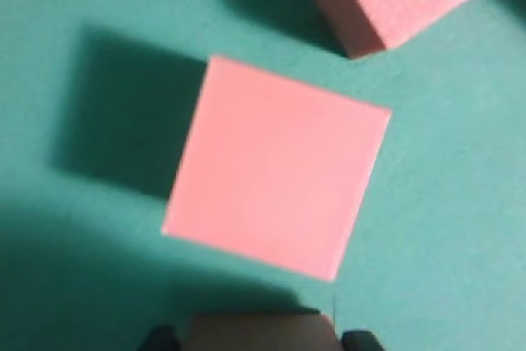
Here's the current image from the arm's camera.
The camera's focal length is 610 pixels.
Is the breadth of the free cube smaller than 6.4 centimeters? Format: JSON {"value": true}
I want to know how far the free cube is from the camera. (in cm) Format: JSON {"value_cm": 9.8}
